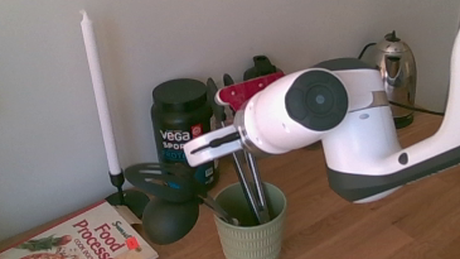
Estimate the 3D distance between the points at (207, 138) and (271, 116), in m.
0.145
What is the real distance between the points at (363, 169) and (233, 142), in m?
0.190
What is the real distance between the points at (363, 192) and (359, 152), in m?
0.050
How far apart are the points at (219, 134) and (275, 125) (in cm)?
14.2
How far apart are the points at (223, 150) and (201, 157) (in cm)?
3.3
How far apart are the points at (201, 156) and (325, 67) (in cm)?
21.2
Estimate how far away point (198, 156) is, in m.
0.692
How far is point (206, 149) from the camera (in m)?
0.681
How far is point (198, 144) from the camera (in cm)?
68.5
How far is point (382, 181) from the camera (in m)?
0.590
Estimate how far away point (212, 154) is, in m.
0.681
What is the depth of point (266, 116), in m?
0.579
